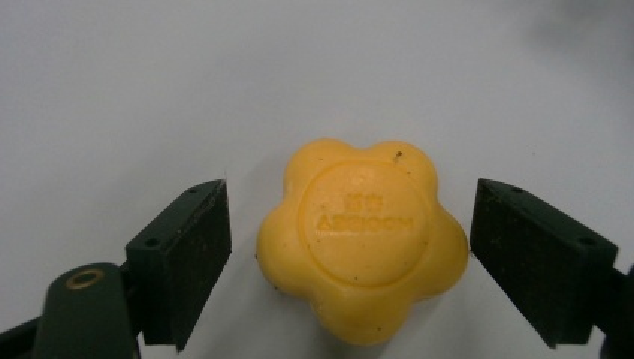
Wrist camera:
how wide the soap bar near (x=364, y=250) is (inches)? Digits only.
2.3
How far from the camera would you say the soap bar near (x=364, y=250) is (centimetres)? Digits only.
9.1
